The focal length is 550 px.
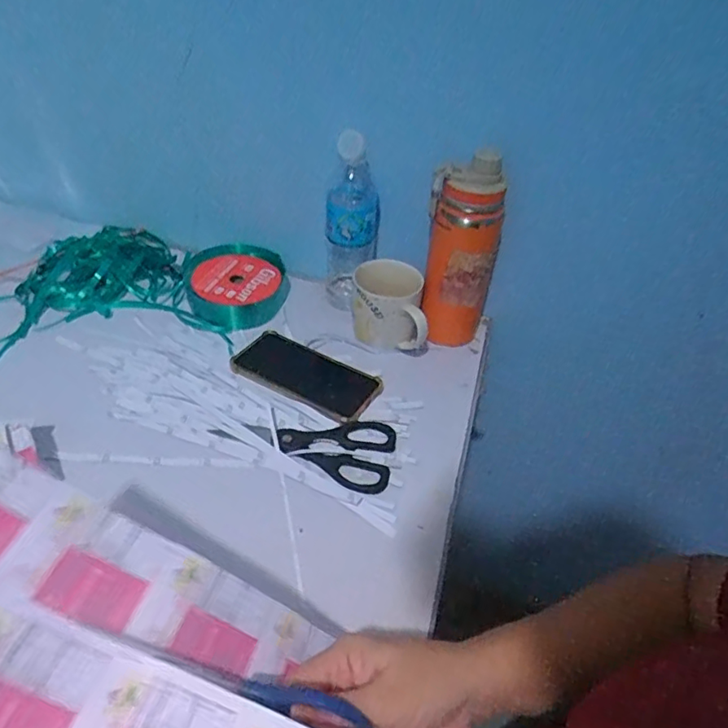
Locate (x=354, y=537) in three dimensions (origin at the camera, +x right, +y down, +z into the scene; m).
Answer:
(-0.009, 0.158, 0.500)

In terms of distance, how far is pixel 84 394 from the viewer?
607 millimetres

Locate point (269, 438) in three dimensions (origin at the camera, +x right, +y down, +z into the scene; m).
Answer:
(-0.097, 0.077, 0.570)

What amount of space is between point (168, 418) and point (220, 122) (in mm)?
394

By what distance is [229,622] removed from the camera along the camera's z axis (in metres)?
0.33

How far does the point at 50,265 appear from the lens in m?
0.74

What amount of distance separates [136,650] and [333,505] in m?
0.25

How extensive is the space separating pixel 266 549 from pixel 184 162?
56.4 centimetres

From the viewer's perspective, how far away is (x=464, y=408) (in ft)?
2.10

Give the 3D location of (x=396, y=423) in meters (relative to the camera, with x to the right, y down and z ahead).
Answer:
(0.035, 0.065, 0.601)

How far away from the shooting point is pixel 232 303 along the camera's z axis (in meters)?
0.69

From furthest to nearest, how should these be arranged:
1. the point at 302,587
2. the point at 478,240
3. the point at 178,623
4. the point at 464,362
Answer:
the point at 464,362, the point at 478,240, the point at 302,587, the point at 178,623

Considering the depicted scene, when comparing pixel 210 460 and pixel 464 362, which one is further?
pixel 464 362

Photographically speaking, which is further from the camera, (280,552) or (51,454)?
(51,454)

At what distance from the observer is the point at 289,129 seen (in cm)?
67.2

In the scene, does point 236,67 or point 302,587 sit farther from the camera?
point 236,67

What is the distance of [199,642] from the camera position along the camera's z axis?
0.31 metres

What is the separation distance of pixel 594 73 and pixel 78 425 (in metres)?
0.57

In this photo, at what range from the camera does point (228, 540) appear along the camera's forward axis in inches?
19.29

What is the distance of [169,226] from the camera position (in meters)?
0.87

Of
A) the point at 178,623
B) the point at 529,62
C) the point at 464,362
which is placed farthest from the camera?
the point at 464,362

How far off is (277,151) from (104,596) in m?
0.57

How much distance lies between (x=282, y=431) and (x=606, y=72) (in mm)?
420
